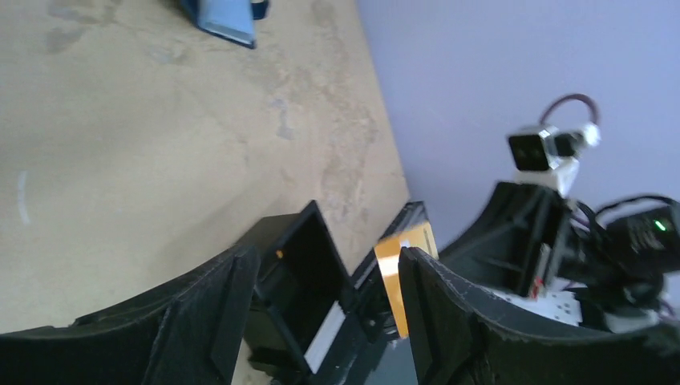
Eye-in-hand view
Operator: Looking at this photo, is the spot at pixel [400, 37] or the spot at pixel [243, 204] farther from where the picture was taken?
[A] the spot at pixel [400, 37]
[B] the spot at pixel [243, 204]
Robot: [A]
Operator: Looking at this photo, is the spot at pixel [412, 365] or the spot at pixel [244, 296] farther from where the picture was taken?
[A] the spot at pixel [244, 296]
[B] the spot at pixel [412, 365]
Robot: [B]
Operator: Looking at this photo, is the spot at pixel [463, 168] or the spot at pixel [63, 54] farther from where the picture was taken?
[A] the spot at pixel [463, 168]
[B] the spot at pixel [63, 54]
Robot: [A]
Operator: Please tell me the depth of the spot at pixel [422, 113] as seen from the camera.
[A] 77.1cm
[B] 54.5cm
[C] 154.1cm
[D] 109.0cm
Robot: [A]
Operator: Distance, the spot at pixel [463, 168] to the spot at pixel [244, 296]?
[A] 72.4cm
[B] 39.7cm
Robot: [A]
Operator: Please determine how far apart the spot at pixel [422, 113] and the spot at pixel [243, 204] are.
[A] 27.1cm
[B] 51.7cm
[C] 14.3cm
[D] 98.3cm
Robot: [B]
